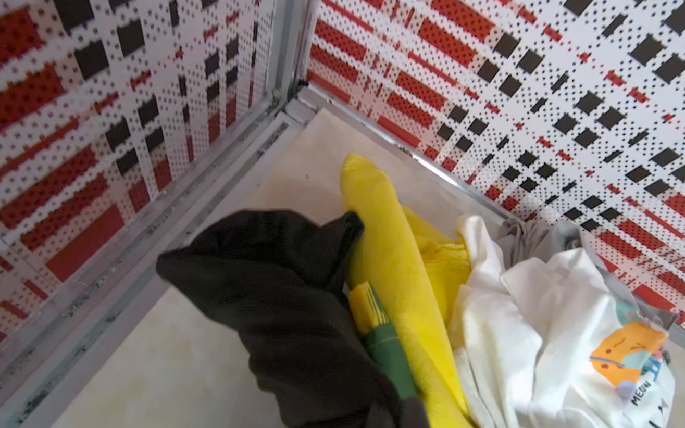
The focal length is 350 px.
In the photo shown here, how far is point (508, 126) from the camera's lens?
0.42m

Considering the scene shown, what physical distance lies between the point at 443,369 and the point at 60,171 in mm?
295

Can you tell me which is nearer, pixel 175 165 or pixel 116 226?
pixel 116 226

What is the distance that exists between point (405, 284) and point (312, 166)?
0.703 feet

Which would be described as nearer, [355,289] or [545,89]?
[355,289]

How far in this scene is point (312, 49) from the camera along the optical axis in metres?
0.48

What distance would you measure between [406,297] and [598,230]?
0.40 m

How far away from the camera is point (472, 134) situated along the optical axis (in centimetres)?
45.7

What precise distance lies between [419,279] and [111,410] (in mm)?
237

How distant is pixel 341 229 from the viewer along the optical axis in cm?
28.2

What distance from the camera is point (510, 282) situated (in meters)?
0.28

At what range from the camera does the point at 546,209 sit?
48.5 centimetres

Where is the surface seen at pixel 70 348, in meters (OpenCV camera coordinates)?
(-0.205, 0.097, 0.303)

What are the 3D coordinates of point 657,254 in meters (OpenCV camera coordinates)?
(0.455, 0.054, 0.442)

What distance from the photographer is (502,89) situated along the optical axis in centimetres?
39.4

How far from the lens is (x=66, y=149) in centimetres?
27.3

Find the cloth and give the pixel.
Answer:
(312,324)

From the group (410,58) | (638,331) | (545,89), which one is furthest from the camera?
(410,58)
